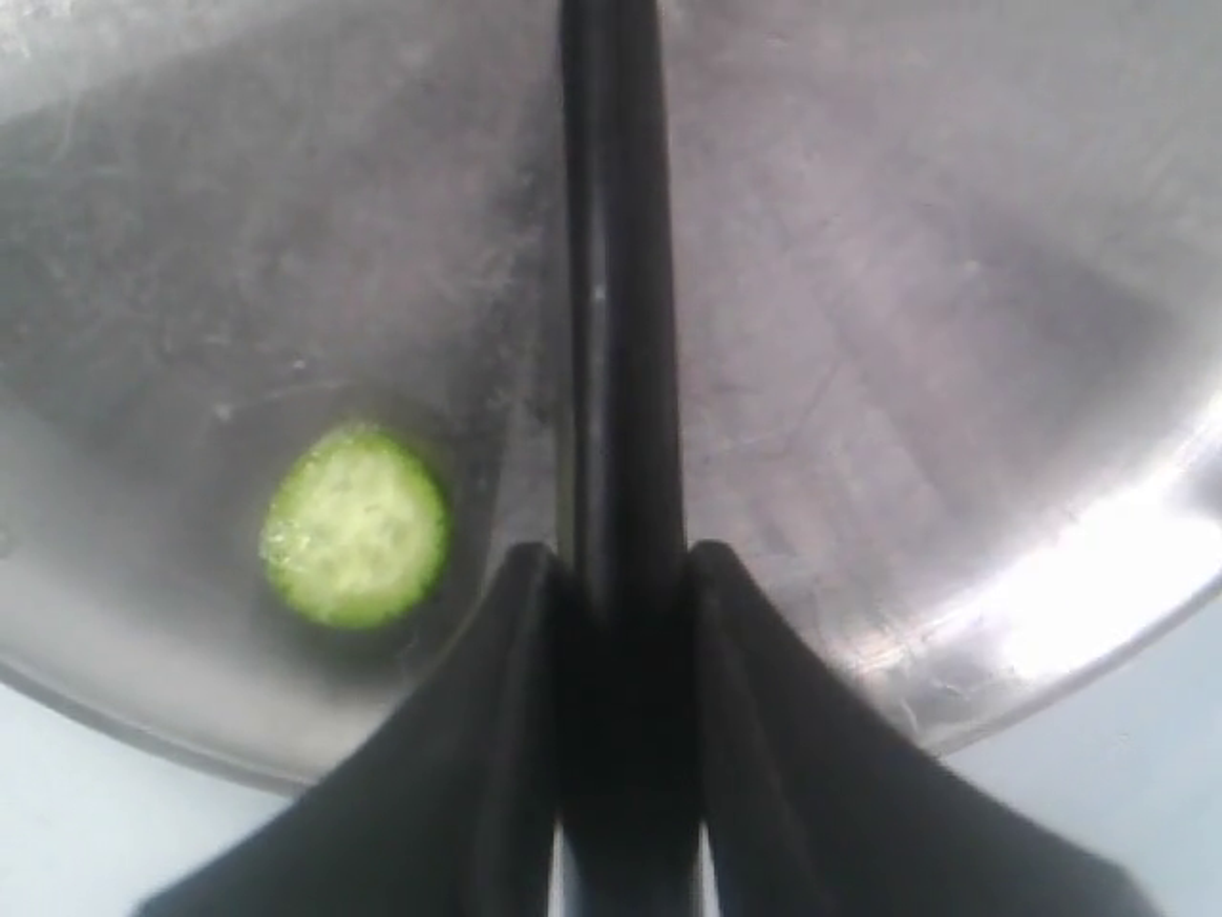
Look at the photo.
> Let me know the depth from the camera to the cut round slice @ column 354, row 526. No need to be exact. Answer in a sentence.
The image puts the cut round slice @ column 354, row 526 at a depth of 13 centimeters.
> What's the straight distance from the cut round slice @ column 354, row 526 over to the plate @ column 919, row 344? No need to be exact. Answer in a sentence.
The 3D distance between the cut round slice @ column 354, row 526 and the plate @ column 919, row 344 comes to 8 centimeters.
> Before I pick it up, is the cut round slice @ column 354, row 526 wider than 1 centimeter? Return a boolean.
True
